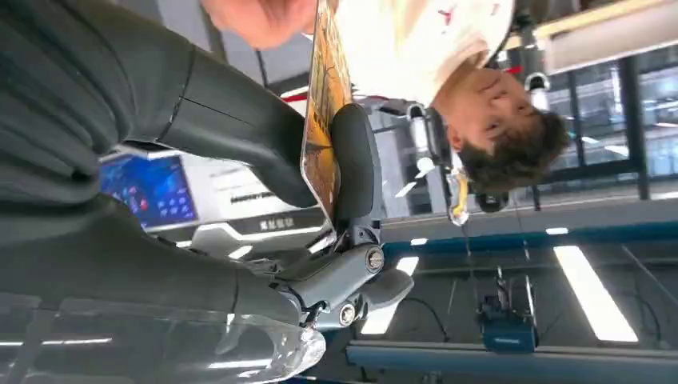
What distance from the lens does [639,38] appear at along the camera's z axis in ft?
7.548

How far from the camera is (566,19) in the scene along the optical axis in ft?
6.674

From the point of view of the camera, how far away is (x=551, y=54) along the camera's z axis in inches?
94.21

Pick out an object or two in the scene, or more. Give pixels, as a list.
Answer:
- orange-yellow card [324, 120]

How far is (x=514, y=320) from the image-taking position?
1.818m

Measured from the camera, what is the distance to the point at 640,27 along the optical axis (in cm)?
227.6

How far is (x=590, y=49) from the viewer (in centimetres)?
235.7

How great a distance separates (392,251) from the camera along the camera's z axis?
4.122 m

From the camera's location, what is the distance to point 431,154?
6.170 ft
